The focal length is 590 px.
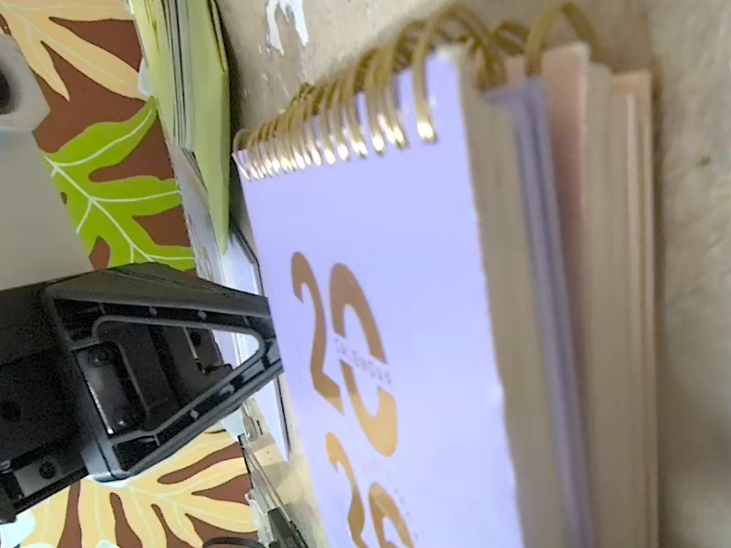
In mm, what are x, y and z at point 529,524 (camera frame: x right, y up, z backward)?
(22, -31, -75)

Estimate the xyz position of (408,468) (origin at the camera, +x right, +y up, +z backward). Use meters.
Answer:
(0.008, -0.034, -0.112)

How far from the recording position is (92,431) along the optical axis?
24.3 cm

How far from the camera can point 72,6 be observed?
0.772 m

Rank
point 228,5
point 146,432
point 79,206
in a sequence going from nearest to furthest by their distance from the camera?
point 146,432 → point 228,5 → point 79,206

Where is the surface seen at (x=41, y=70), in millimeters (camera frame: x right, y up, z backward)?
(-307, 187, -766)

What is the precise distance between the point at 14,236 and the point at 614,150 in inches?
9.98

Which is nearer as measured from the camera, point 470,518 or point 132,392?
point 470,518

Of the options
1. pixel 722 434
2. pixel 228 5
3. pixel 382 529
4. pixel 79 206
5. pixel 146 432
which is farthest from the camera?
pixel 79 206

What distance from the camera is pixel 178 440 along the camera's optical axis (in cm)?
24.8

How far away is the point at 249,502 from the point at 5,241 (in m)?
0.614

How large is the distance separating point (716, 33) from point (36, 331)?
229 millimetres

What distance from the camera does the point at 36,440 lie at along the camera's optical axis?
0.235 metres

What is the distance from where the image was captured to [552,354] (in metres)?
0.074

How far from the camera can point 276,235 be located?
0.174 m

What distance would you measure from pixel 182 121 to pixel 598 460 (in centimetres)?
40.7

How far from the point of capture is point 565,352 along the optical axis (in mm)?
75

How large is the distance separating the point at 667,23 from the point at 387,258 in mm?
52

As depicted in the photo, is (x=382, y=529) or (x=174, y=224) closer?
(x=382, y=529)

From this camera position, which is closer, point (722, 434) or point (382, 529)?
point (722, 434)

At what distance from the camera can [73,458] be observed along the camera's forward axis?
24.9 cm

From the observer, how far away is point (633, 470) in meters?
0.080
